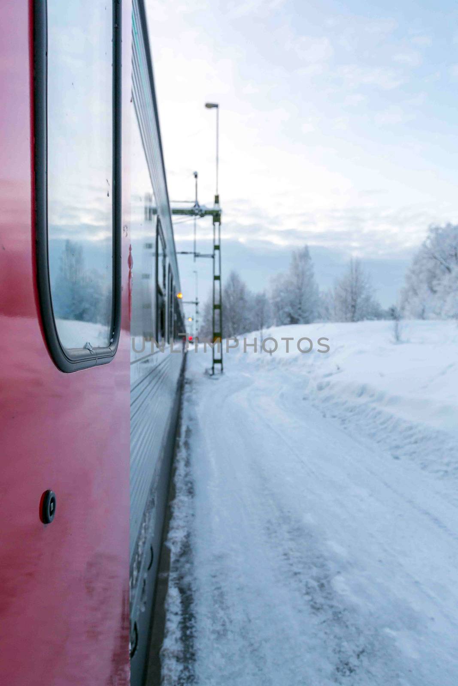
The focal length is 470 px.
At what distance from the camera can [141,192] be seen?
2.82 meters

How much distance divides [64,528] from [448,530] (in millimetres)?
3776

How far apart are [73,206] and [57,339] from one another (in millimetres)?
343

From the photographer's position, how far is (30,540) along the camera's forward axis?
0.78 m

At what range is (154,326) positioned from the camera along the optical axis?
13.0 feet

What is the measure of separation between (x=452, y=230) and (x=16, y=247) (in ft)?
122

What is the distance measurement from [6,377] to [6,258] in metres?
0.18

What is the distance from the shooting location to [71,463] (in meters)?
1.02

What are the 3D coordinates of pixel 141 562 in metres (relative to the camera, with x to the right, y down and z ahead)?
(-0.44, 1.10, 2.36)

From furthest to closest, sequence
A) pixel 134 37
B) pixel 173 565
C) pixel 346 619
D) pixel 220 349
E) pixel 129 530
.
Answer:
1. pixel 220 349
2. pixel 173 565
3. pixel 346 619
4. pixel 134 37
5. pixel 129 530

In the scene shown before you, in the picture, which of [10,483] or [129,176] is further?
[129,176]

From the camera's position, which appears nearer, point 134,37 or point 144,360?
point 134,37

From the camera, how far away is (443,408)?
6.75m

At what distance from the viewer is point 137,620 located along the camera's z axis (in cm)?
216

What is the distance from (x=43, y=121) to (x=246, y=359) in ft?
72.3

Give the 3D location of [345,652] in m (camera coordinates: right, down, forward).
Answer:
(0.64, 1.71, 2.58)

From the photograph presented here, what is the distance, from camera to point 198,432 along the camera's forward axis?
759cm

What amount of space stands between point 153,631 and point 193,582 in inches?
20.8

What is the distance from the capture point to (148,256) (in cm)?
344

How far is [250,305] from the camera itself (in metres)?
62.2

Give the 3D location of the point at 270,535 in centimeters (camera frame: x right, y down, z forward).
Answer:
(34, 160, 390)

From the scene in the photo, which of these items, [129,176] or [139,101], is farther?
[139,101]

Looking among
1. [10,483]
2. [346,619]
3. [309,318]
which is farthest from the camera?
[309,318]
